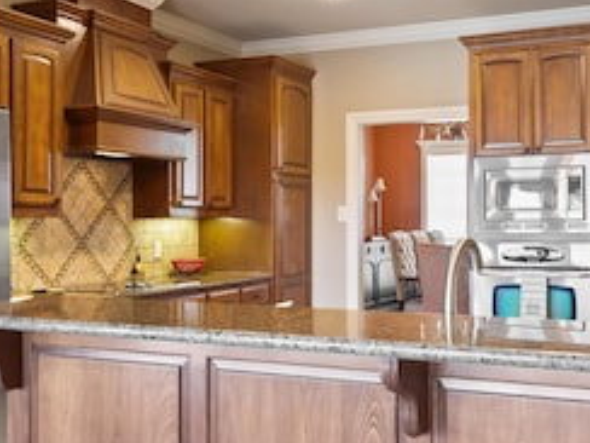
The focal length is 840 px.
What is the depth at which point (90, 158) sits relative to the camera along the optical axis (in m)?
5.06

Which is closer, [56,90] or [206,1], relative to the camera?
[56,90]

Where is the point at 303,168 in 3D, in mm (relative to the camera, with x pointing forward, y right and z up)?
(6285, 75, 395)

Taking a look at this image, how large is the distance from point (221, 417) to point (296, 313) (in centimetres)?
32

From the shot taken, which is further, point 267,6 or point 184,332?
point 267,6

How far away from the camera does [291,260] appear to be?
612cm

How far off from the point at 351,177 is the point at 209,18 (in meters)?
1.52

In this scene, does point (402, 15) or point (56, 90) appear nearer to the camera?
point (56, 90)

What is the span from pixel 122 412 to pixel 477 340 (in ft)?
3.09

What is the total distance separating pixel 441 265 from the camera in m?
6.94

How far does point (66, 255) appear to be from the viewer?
16.0 ft

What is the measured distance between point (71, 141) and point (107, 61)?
0.47 metres

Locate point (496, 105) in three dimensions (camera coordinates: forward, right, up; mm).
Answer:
(5257, 1285, 734)

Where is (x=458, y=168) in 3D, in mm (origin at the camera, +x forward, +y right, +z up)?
(10307, 2036, 658)

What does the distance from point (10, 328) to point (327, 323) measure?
0.78 m

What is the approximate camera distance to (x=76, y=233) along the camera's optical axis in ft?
16.3

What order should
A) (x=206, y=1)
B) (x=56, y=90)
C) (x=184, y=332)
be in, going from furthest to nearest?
(x=206, y=1), (x=56, y=90), (x=184, y=332)

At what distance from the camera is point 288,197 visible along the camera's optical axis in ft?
20.1

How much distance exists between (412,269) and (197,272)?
14.5 ft

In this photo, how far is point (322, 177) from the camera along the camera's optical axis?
20.9 ft

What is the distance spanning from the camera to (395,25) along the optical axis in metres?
5.95

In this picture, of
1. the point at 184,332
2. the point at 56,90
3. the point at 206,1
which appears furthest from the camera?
the point at 206,1

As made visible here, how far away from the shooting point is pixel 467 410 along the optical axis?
1.70 m
